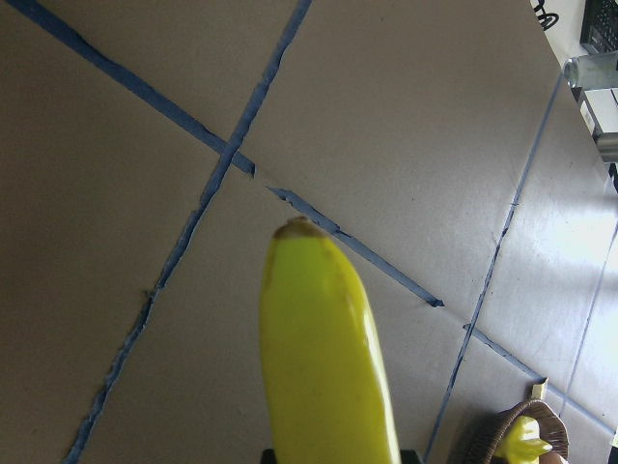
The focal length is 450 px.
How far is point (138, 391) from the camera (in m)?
0.293
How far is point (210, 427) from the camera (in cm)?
33.1
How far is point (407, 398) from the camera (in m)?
0.489
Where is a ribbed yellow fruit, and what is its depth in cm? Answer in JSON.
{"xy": [323, 366], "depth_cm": 13.5}
